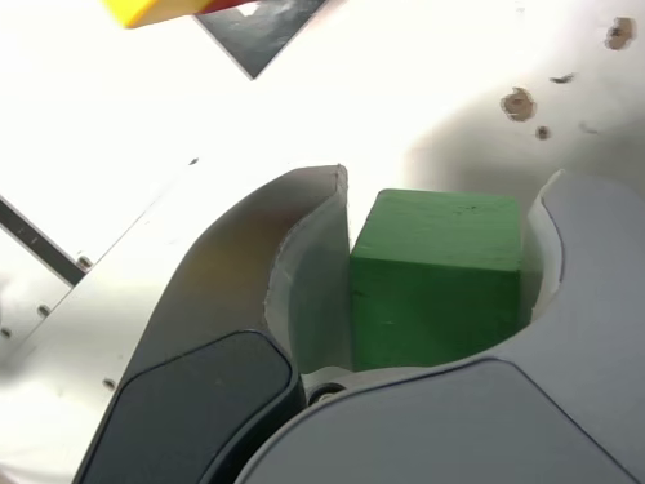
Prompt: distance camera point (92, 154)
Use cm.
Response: ~25.8 centimetres.

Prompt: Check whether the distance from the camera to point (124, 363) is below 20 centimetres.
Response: No.

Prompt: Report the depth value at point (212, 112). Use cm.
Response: ~22.5 centimetres.

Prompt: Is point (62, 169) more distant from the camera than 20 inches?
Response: No.

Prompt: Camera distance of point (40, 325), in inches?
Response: ~13.7 inches.

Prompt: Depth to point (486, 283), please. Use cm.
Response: ~11.1 centimetres.

